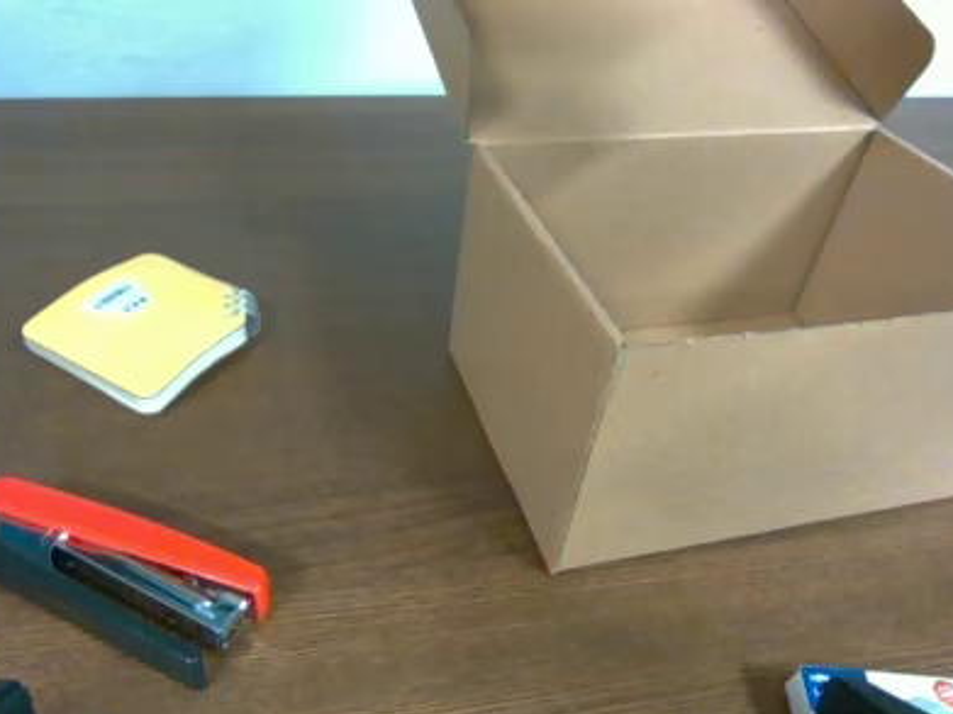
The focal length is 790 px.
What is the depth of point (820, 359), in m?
0.239
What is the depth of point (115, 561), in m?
0.253
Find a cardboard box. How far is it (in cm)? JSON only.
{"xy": [793, 405], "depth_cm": 25.3}
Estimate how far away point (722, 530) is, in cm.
29.8
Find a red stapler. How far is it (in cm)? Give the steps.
Location: (149, 586)
Edge pixels: (88, 628), (142, 520)
Size in the image = sqrt((142 - 88)^2 + (628 - 520)^2) = 121 px
True size: about 3.8 cm
Distance = focal length * true size / size in the image = 790 * 3.8 / 121 = 24.8 cm
